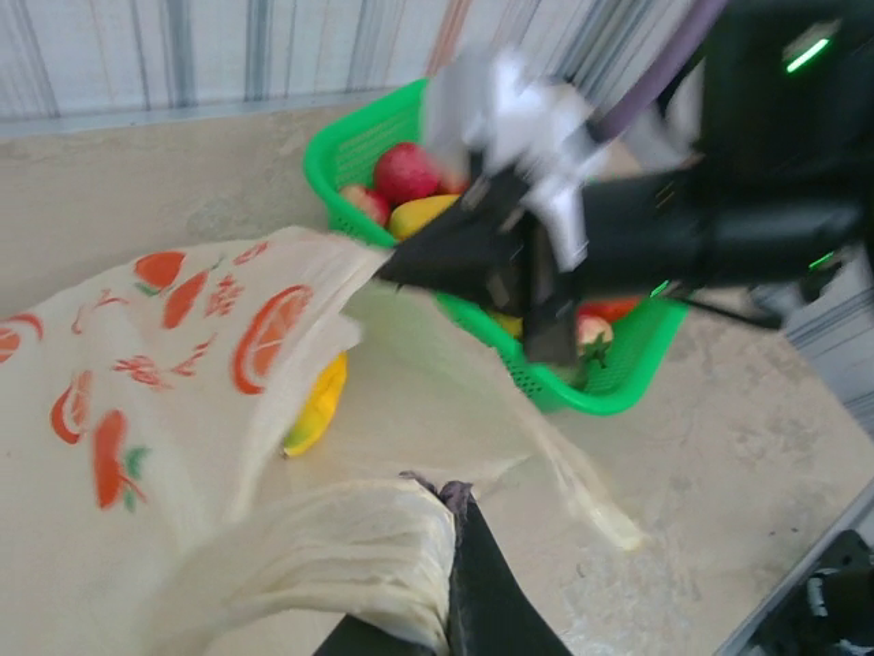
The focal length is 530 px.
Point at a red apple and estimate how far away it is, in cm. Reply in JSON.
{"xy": [404, 174], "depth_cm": 55.2}
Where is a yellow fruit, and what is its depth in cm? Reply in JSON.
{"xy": [314, 420], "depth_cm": 38.1}
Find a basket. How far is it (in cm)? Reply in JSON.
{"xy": [342, 156], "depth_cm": 52.1}
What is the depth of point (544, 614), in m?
0.43
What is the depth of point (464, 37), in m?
0.74
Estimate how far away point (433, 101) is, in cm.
19.3
